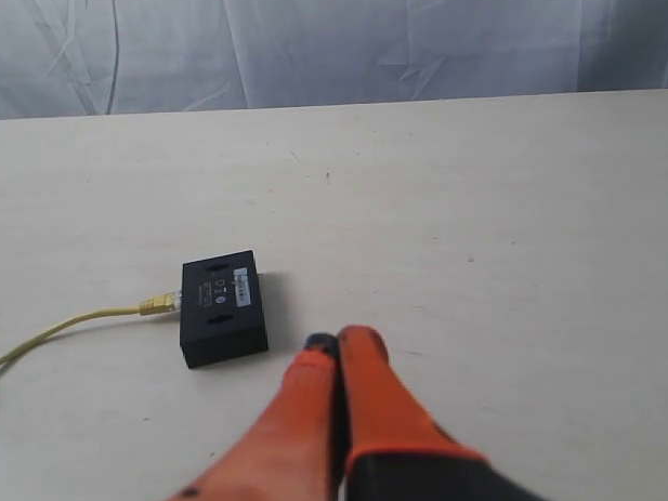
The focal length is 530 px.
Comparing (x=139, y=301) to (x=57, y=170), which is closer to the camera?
(x=139, y=301)

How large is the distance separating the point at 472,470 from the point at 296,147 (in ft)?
1.793

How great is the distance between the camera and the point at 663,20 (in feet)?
2.202

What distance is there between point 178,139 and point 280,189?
0.191 metres

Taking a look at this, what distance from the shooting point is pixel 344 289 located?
401 mm

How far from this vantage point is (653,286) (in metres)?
0.376

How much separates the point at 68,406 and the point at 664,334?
37.5 centimetres

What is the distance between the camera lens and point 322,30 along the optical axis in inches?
29.04

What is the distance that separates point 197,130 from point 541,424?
1.686ft

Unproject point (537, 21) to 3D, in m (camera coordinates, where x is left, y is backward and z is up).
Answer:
(-0.266, -0.692, 0.300)

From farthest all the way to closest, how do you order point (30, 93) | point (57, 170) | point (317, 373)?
point (30, 93)
point (57, 170)
point (317, 373)

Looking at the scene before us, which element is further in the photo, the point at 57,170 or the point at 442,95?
the point at 442,95

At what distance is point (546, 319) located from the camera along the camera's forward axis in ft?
1.179

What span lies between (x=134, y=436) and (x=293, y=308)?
0.427 ft

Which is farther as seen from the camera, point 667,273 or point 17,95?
point 17,95

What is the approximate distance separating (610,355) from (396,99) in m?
0.545

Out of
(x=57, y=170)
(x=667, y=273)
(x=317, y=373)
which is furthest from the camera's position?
(x=57, y=170)

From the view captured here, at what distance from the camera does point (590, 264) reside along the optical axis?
0.399m

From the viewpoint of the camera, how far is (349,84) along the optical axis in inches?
30.85

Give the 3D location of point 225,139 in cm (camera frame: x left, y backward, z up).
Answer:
(12.8, -62.7, 13.2)

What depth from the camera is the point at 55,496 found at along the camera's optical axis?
291 mm

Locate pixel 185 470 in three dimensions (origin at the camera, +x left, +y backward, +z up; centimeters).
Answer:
(8.0, -29.6, -11.9)

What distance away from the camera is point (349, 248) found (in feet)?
1.441
